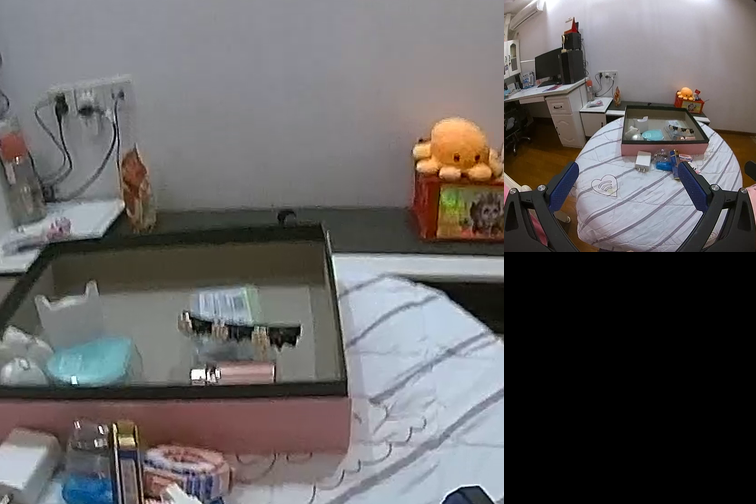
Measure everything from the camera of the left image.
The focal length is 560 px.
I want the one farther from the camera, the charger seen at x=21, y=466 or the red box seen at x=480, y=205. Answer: Probably the red box.
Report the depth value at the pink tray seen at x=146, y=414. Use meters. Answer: Close to 0.34 meters.
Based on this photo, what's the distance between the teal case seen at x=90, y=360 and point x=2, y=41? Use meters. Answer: Straight line: 1.34 meters.
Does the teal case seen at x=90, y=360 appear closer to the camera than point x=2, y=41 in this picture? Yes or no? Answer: yes
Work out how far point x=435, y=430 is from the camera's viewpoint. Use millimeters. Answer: Approximately 352 millimeters.
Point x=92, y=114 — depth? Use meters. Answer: Depth: 1.46 meters.
